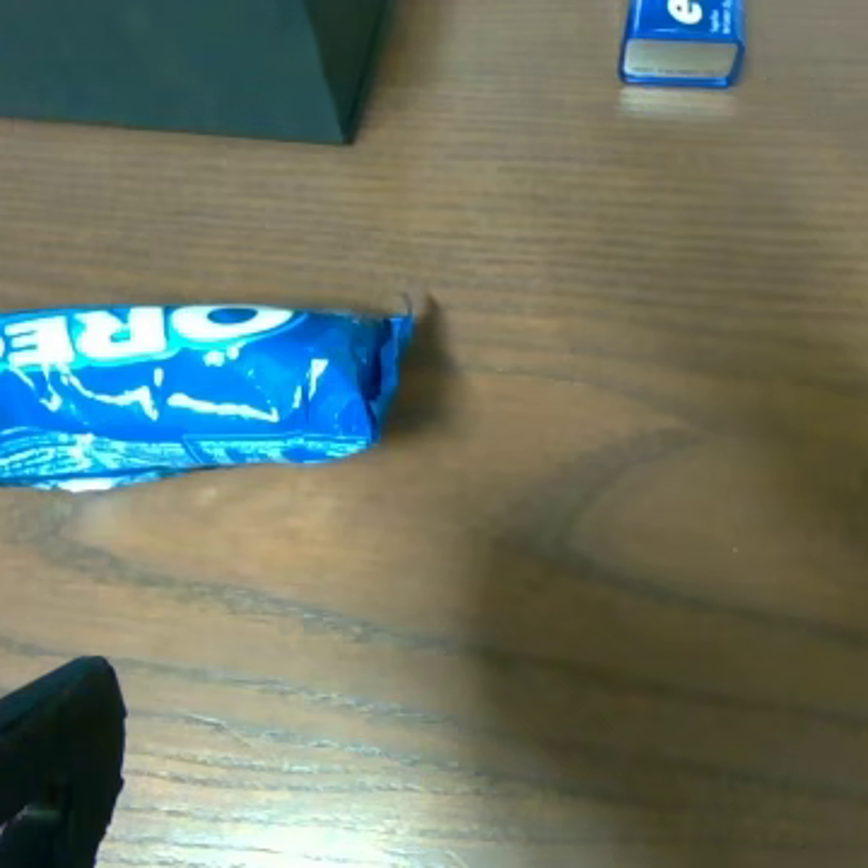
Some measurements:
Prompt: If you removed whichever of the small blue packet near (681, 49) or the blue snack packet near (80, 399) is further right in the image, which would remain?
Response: the blue snack packet

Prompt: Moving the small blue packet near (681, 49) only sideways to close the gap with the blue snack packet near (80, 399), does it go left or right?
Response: left

